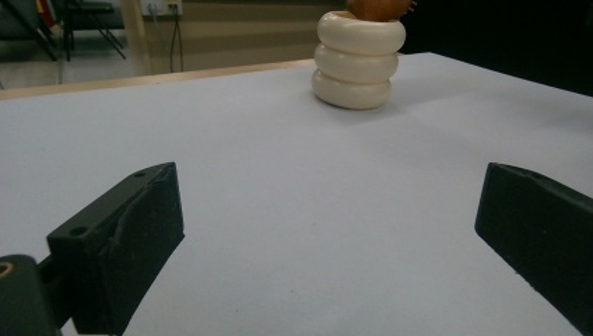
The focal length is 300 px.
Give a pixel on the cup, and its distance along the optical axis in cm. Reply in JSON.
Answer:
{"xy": [358, 59], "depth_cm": 34.0}

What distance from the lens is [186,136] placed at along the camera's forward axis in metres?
0.291

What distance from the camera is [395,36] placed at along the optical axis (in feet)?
1.088

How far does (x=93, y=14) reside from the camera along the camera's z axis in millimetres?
2667

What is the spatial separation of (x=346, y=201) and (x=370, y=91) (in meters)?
0.179

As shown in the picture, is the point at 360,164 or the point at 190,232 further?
the point at 360,164

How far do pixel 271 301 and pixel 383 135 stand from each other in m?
0.226

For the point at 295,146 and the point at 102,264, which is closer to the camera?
the point at 102,264

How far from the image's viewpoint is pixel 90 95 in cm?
34.9

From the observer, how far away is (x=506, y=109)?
0.423 meters

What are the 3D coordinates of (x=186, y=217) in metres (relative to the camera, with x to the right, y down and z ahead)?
(-0.074, 0.033, 0.204)

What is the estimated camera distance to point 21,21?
2414 millimetres

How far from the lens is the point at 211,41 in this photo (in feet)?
4.937

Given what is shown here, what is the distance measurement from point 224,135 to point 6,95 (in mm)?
304

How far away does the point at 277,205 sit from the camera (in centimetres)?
22.1

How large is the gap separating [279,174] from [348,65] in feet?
0.553

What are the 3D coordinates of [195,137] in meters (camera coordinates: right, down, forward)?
(-0.097, -0.029, 0.290)

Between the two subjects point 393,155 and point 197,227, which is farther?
point 393,155
